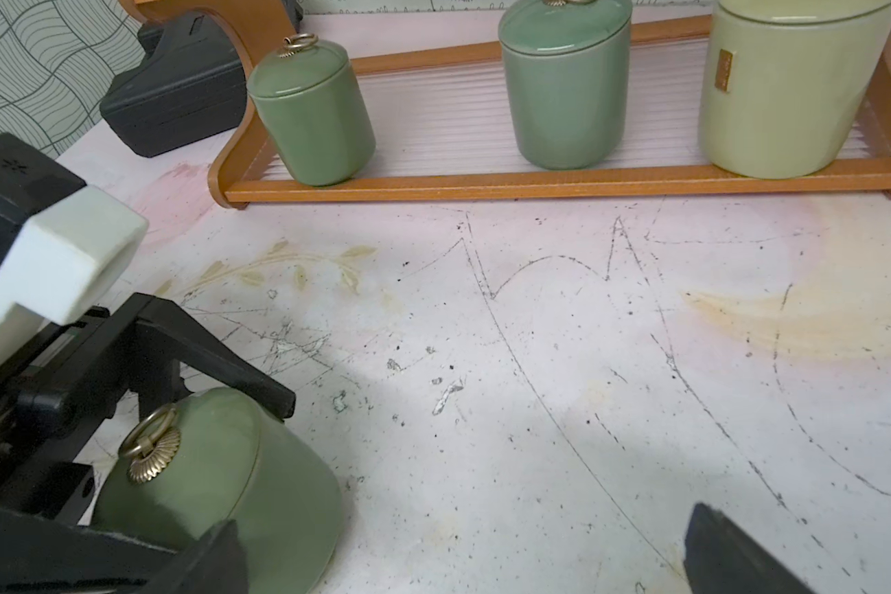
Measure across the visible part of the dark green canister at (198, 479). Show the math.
True size ~ 9.9 cm
Endpoints: (130, 434), (326, 564)
Apparent size = sqrt((326 - 130)**2 + (564 - 434)**2) = 235 px
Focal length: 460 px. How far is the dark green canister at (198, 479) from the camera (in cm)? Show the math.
Depth = focal length * true size / apparent size = 460 * 9.9 / 235 = 19.4 cm
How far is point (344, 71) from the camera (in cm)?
32.4
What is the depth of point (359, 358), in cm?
29.4
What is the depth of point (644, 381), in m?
0.244
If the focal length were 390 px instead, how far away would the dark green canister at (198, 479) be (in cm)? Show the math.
Depth = focal length * true size / apparent size = 390 * 9.9 / 235 = 16.4 cm
